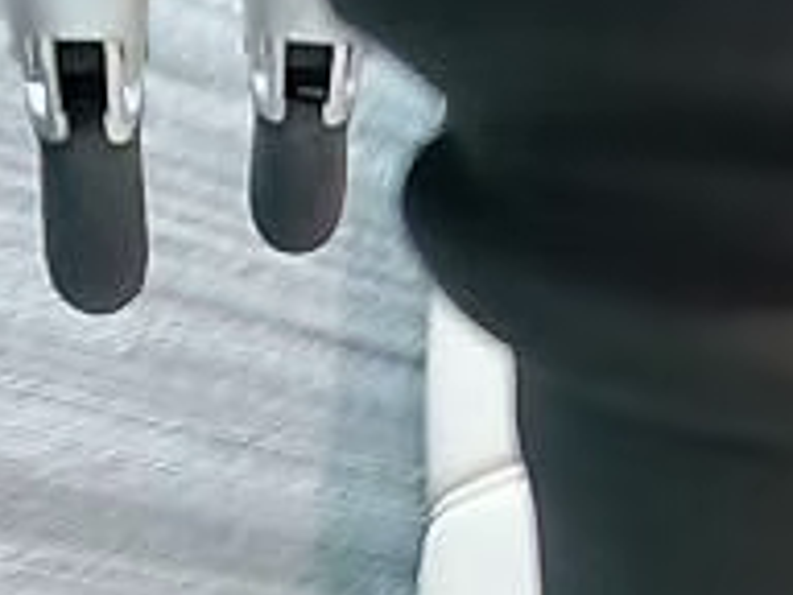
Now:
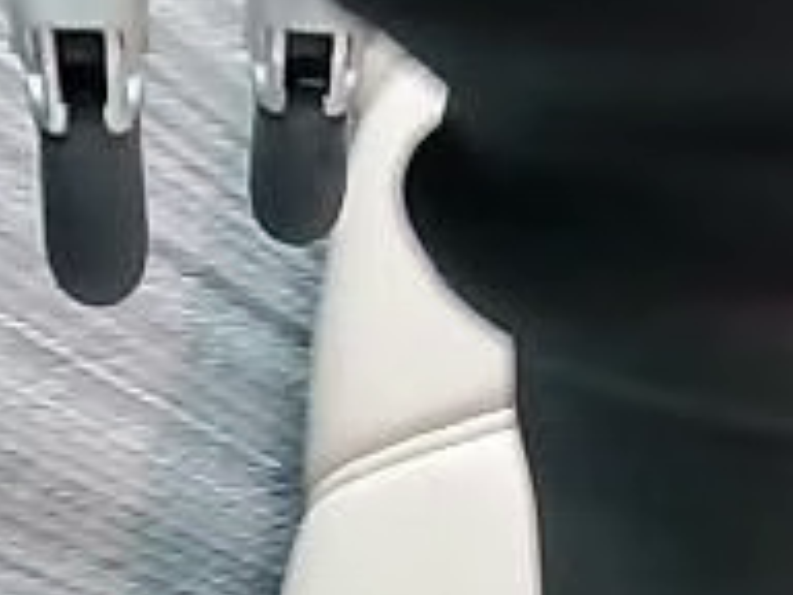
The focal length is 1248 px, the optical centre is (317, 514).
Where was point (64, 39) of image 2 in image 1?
on the gripper
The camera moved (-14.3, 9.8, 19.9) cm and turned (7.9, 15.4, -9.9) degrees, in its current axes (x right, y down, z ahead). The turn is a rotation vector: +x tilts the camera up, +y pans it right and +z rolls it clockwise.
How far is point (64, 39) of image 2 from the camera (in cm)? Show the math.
In image 1: it moves with the camera, so can't triangulate
Depth by eye ≈ 15.9 cm
